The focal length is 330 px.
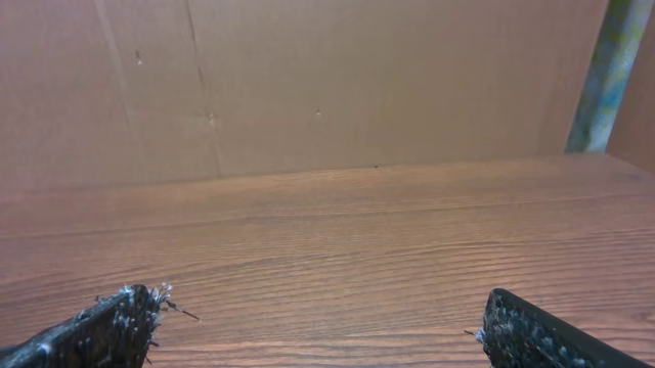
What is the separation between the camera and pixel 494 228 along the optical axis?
0.432m

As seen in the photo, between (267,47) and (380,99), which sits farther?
(380,99)

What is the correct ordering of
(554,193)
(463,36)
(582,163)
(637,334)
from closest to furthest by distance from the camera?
(637,334) → (554,193) → (463,36) → (582,163)

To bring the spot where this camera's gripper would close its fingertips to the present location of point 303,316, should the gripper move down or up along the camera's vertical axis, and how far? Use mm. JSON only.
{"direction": "down", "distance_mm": 95}

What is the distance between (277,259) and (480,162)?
1.425 ft

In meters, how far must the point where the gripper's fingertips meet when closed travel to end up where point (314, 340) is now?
0.229

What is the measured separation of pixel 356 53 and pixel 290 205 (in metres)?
0.277

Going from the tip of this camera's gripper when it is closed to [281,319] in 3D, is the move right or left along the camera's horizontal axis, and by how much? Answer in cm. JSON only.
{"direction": "left", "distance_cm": 4.1}

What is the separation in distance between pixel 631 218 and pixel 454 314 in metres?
0.312

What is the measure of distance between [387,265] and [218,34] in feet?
1.463

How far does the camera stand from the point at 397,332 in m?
0.298

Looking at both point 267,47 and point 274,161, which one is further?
point 274,161

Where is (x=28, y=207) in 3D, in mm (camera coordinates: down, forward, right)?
(44, 585, -527)

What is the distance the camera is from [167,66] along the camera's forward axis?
55.8 cm

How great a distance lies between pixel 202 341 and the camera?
303mm

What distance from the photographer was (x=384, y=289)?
1.138 ft

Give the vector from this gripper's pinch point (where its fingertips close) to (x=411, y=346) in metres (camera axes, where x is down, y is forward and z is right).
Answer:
(0.106, 0.190, 0.075)

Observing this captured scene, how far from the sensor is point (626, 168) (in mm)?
562

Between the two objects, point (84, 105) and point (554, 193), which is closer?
point (554, 193)

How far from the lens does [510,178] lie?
0.556m

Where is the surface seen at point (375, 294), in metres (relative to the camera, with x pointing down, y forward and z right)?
(0.116, 0.342, 0.052)

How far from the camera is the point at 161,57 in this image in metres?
0.552

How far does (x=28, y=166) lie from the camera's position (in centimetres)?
62.4

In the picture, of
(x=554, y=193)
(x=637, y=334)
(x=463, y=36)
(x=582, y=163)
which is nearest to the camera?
(x=637, y=334)

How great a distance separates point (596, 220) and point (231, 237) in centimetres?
48.3

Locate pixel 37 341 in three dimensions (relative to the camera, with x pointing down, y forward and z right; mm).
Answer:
(30, 62, -54)

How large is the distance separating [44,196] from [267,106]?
45.4 centimetres
